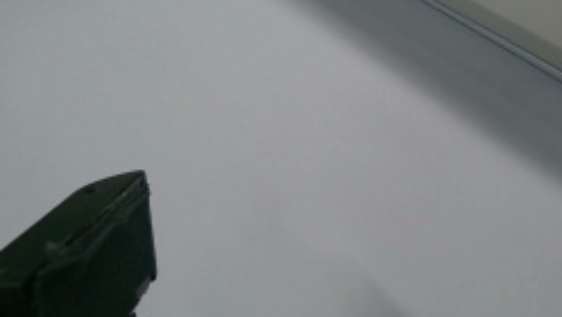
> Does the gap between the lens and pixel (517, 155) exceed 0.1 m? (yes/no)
Yes
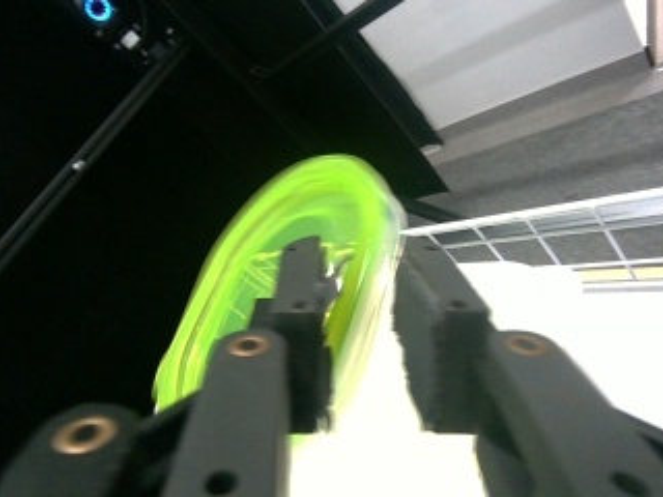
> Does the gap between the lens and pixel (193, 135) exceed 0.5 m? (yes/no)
Yes
